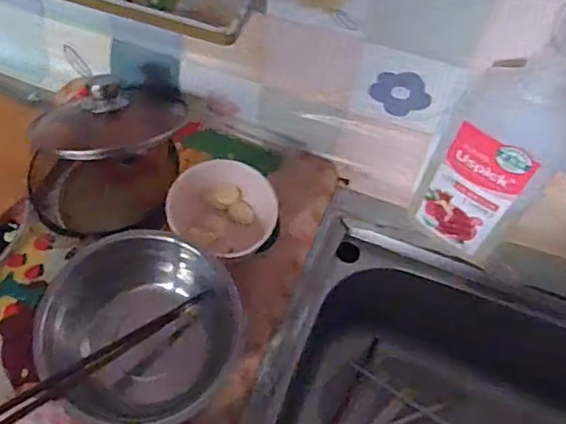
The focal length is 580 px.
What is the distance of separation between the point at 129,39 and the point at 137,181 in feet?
0.580

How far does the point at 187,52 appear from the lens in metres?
0.693

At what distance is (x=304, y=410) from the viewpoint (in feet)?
2.456

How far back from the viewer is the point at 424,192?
61.7cm

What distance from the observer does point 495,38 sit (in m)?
0.553

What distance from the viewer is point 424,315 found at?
84.4 cm

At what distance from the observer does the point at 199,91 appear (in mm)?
705

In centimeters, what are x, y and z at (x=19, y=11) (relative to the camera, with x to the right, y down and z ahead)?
(-35.7, -27.1, 73.8)

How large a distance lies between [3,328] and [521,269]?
0.547m

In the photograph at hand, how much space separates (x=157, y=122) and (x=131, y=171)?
7.6 centimetres

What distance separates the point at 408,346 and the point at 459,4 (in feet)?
1.549

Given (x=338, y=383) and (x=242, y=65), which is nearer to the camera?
(x=242, y=65)

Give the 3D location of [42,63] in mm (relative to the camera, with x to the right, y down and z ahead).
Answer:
(-336, -207, 768)

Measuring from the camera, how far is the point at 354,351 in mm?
808

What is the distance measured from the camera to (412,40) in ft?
1.904

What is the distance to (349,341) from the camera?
0.808m

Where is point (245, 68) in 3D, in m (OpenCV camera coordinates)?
(-0.049, -0.174, 0.698)

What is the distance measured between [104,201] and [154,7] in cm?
28.8

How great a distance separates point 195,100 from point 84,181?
0.551 ft
